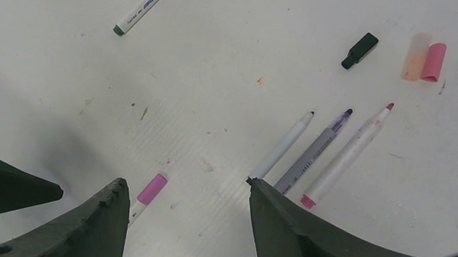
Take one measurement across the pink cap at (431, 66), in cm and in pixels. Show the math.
Actual size ~ 3.3 cm
Endpoints: (428, 80), (439, 43)
Size in pixels = sqrt((439 - 428)**2 + (80 - 43)**2) = 39 px
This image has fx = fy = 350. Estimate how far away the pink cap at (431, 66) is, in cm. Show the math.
Distance from the camera = focal length * actual size / size in pixels = 350 * 3.3 / 39 = 29.6 cm
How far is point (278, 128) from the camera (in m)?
0.315
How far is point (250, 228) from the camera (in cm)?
30.3
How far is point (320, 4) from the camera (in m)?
0.326
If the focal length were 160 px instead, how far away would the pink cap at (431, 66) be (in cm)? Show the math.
Distance from the camera = focal length * actual size / size in pixels = 160 * 3.3 / 39 = 13.5 cm
